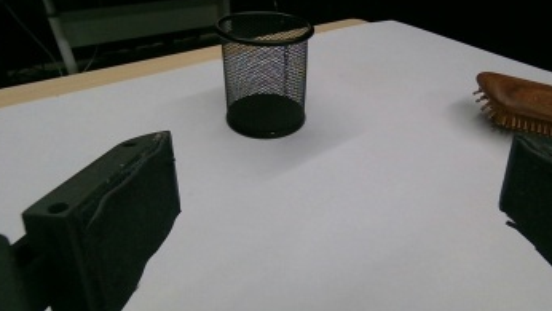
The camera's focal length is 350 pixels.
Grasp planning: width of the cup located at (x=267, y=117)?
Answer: 7.5 centimeters
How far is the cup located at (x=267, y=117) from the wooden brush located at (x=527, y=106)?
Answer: 26.4 centimeters
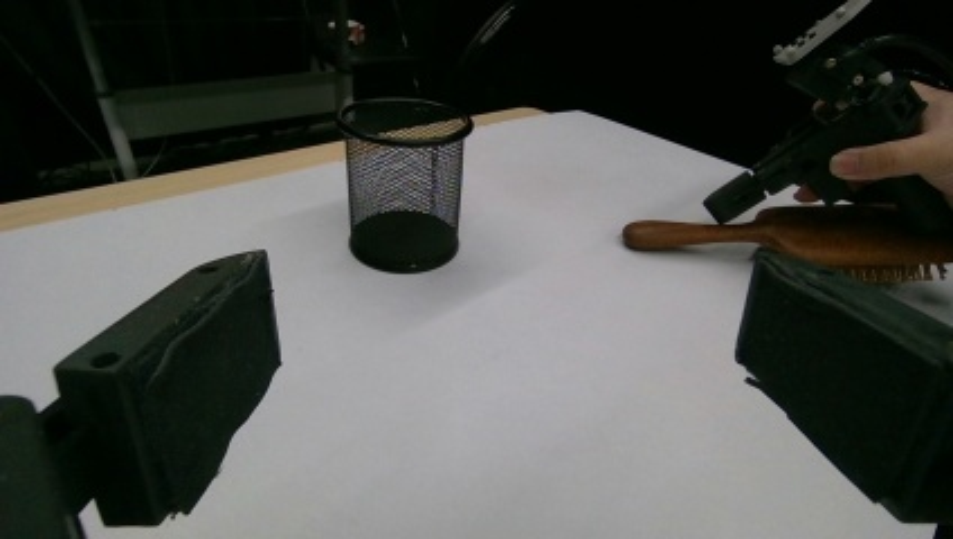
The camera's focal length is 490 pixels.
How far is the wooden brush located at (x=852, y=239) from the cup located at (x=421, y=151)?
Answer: 33.0 centimeters
